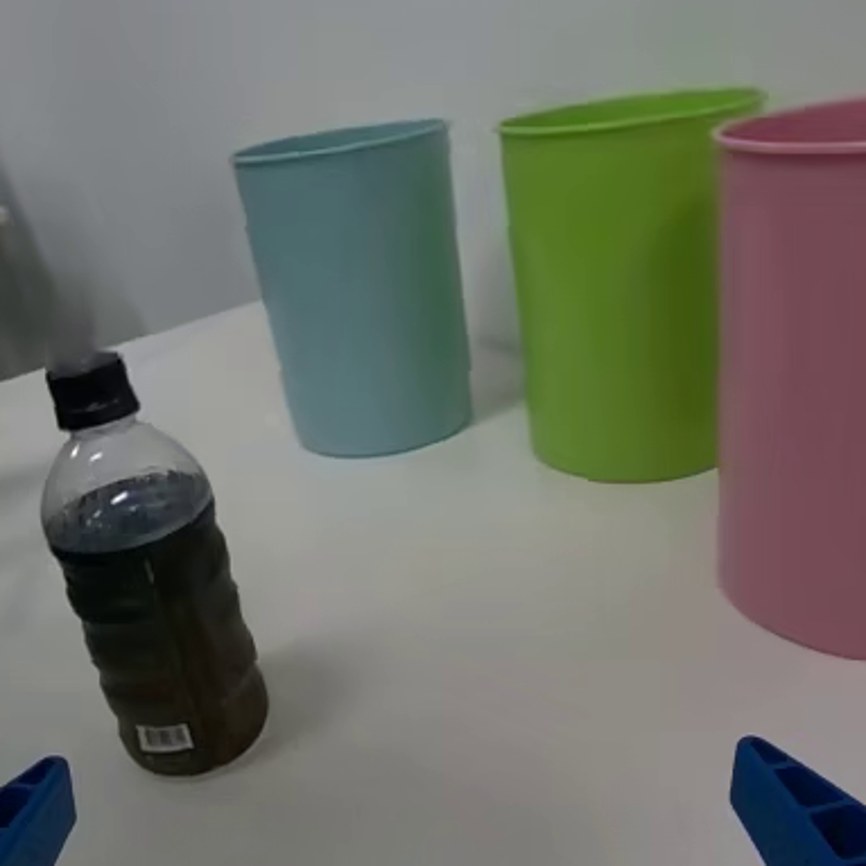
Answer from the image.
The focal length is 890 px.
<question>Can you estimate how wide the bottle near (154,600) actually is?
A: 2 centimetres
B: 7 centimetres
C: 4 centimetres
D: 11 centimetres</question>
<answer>B: 7 centimetres</answer>
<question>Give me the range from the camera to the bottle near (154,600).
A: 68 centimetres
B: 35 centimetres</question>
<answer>B: 35 centimetres</answer>
